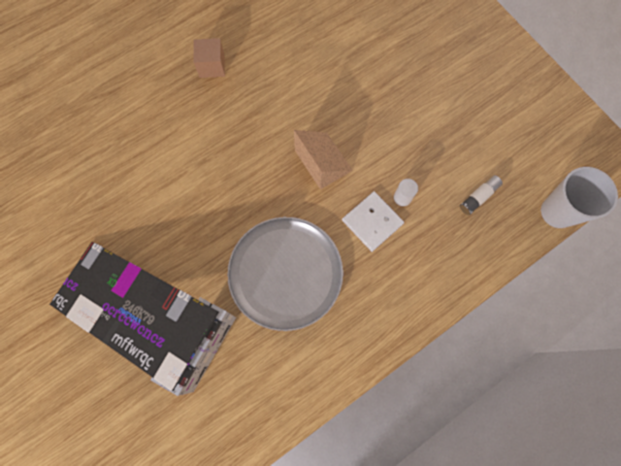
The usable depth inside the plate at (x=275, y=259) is 0.5 inches.
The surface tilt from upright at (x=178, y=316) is 68°.
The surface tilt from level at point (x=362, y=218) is 0°.
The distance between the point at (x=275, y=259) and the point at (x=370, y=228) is 5.8 inches.
